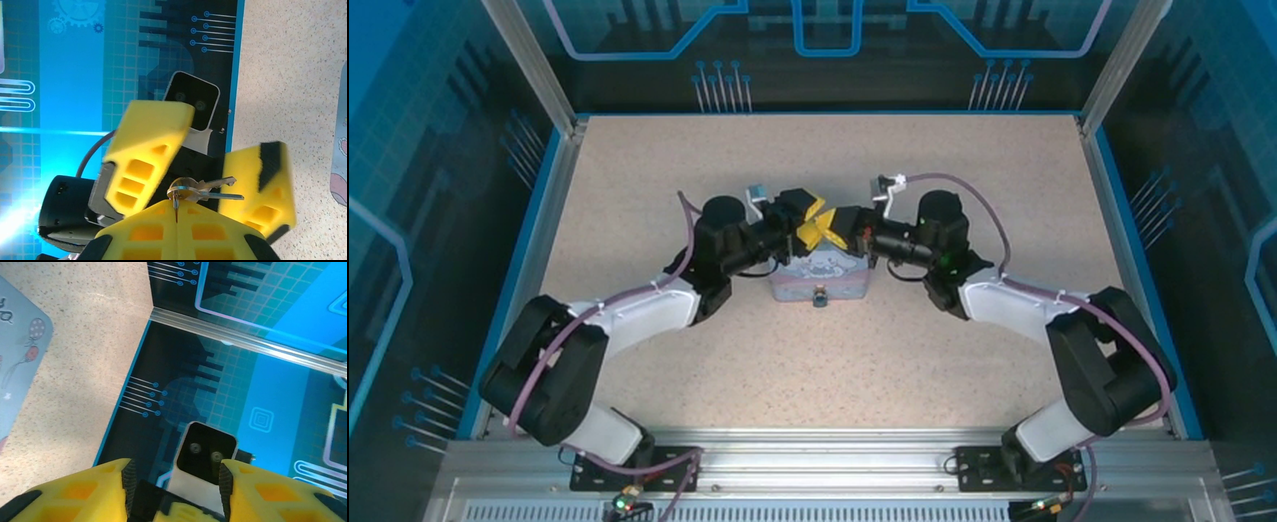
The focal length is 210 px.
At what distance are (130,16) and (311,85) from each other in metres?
0.55

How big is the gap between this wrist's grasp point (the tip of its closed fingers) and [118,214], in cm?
3.6

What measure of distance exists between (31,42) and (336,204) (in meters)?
0.82

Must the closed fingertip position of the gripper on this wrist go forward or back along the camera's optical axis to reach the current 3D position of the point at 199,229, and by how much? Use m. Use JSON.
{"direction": "back", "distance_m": 0.021}

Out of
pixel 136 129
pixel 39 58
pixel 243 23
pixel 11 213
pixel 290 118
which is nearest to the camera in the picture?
pixel 136 129

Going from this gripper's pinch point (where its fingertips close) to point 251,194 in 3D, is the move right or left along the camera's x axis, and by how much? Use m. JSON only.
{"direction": "right", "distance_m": 0.035}

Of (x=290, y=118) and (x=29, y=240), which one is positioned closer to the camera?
(x=290, y=118)

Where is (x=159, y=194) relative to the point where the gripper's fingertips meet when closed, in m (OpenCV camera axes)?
(-0.012, 0.007, 0.049)

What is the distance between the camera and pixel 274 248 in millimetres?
393

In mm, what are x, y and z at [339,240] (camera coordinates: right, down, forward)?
(206, 136, 264)

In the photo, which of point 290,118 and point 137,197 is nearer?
point 137,197

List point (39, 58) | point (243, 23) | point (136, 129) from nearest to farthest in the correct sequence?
point (136, 129)
point (243, 23)
point (39, 58)

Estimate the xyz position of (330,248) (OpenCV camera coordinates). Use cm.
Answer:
(20.4, 15.2, 27.5)

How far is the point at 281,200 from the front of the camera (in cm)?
8.7

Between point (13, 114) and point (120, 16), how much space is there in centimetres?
45.1

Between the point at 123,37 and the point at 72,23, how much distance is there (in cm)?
15.4

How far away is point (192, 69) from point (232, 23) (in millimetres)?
196

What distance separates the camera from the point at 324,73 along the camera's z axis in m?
0.30

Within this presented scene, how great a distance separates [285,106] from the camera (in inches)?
15.30

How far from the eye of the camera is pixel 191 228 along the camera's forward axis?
6.8cm

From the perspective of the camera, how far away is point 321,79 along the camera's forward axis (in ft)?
1.00

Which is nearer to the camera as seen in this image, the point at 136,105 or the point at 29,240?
the point at 136,105

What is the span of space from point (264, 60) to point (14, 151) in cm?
76.6

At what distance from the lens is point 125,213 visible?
0.11 m

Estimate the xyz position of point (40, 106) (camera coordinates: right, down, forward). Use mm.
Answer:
(-419, -79, 658)

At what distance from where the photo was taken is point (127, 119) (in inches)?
3.56

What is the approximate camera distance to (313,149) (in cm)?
31.4
